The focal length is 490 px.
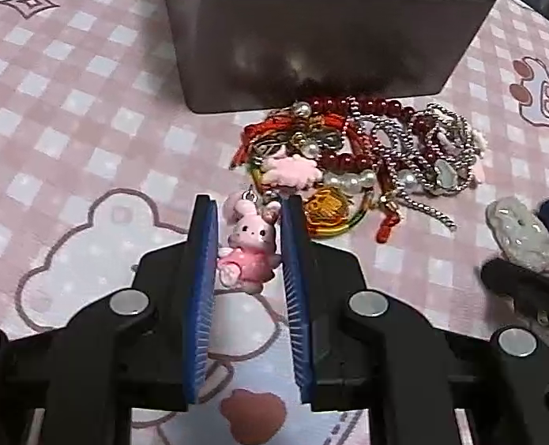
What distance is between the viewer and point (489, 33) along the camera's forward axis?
0.292 meters

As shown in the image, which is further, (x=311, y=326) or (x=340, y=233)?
(x=340, y=233)

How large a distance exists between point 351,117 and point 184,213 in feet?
0.301

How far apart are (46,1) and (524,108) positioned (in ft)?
0.924

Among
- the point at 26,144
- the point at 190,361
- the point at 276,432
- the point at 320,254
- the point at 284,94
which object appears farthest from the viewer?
the point at 284,94

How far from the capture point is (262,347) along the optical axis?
0.168 meters

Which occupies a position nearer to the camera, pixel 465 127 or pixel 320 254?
pixel 320 254

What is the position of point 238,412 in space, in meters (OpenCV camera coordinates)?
(-0.011, 0.065, 0.155)

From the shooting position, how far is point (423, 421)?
0.193ft

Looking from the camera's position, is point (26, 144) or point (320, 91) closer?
point (26, 144)

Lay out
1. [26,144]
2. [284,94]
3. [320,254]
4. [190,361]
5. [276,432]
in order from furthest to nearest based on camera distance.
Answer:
[284,94] → [26,144] → [276,432] → [320,254] → [190,361]

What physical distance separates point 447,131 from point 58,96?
0.602 feet

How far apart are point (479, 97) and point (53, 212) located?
22.8 centimetres

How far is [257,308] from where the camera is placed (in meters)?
0.174

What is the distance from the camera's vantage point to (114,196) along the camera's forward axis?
0.593ft

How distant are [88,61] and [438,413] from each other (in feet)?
0.679

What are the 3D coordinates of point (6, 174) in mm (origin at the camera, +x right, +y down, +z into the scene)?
(-105, -14, 172)

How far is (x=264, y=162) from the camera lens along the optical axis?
0.197 m

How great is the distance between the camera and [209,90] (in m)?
0.196

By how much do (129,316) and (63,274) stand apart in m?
0.098

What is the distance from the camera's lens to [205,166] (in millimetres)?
197

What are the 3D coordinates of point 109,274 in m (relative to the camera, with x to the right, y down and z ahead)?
(-0.057, 0.021, 0.166)

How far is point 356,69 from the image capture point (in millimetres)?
210
